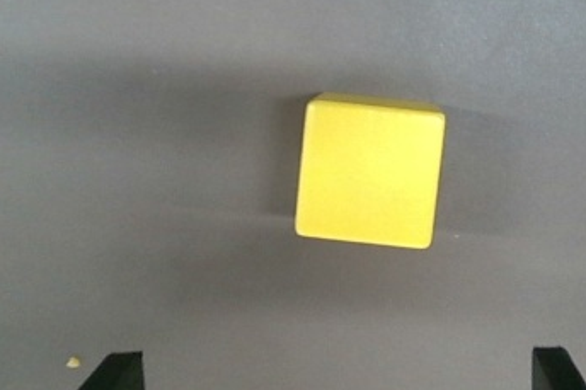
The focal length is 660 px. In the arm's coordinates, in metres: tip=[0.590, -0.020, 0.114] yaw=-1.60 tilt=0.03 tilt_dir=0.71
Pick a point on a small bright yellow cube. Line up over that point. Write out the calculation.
Small bright yellow cube: pixel (372, 152)
Spot straight below the gripper: (360, 236)
Offset right in the picture ~ 0.007 m
Offset up in the picture ~ 0.043 m
Picture right, in the arm's axes = (cos(yaw), sin(yaw)) = (cos(-1.60), sin(-1.60)) = (-0.029, -1.000)
Picture up, in the arm's axes = (-sin(yaw), cos(yaw)) = (1.000, -0.029)
Move = offset right * picture right + offset up * picture up = 0.007 * (-0.029, -1.000) + 0.043 * (1.000, -0.029) = (0.043, -0.008) m
New position = tip + move = (0.590, -0.020) + (0.043, -0.008) = (0.633, -0.028) m
Length of the move = sqrt(0.043**2 + (-0.008)**2) = 0.044 m
Already lined up (within 0.02 m)? 0.044 >= 0.02, so no
